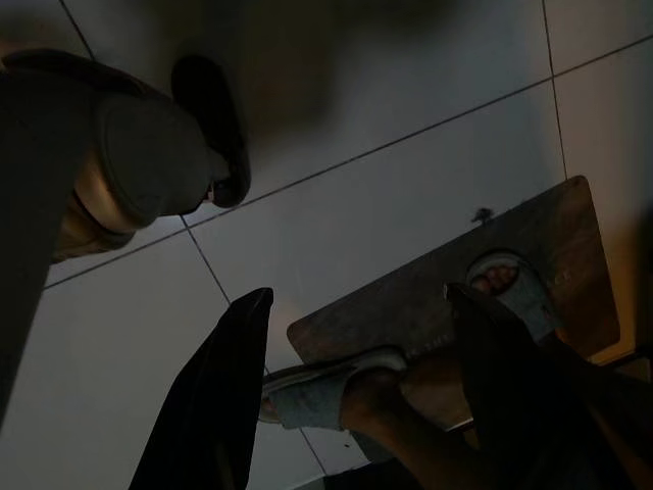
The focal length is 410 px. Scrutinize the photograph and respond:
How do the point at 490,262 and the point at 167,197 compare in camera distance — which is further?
the point at 490,262

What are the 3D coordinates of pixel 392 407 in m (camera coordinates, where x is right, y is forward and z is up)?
(0.102, 0.636, -0.265)

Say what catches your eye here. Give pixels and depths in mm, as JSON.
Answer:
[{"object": "pale tiled floor", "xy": [388, 214], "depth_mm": 625}, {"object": "brown mat", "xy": [552, 245], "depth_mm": 701}]

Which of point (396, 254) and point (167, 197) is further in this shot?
point (396, 254)

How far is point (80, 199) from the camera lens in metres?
0.180

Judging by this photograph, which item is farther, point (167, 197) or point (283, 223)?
point (283, 223)

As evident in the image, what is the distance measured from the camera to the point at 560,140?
63.2 centimetres

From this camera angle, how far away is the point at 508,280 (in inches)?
26.61

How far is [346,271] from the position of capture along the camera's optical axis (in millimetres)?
647

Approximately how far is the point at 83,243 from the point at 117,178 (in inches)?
1.42

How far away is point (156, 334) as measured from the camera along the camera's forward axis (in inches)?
24.83

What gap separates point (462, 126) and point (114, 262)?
53.7 centimetres

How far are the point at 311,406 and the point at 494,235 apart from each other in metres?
0.406

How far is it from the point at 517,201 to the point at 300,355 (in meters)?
0.434

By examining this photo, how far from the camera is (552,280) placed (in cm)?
72.7

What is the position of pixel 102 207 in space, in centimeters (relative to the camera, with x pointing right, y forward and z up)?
(-9.9, 18.2, 1.3)

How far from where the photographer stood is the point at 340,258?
63.8 cm

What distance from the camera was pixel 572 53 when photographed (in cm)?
58.4
